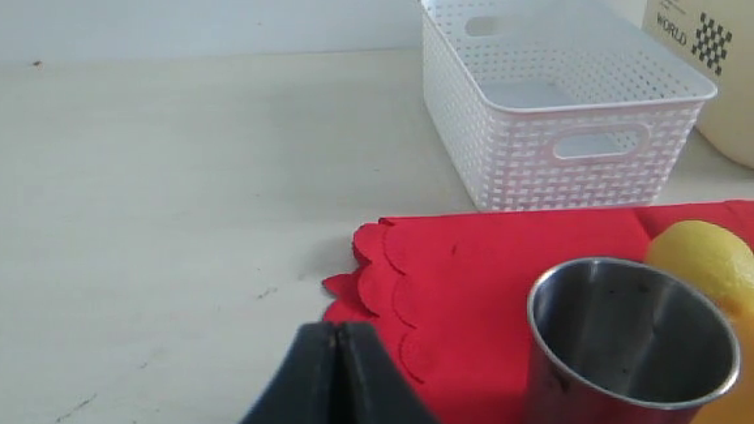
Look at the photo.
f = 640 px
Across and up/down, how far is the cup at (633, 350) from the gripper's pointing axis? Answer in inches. Right: 5.2 inches / down: 3.7 inches
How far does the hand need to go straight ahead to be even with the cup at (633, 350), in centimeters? 14.8 centimeters
